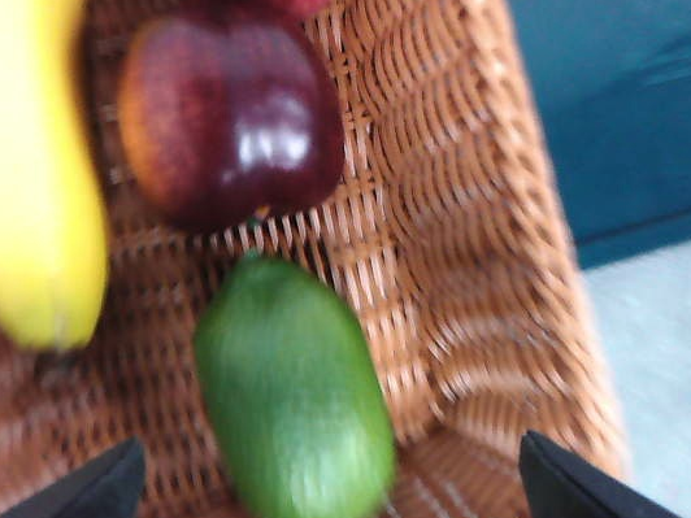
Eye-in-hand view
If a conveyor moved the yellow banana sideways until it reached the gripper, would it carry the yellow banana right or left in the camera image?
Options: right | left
right
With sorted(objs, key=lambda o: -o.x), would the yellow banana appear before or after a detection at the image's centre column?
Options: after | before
after
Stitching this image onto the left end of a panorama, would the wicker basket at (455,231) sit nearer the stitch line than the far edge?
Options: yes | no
yes
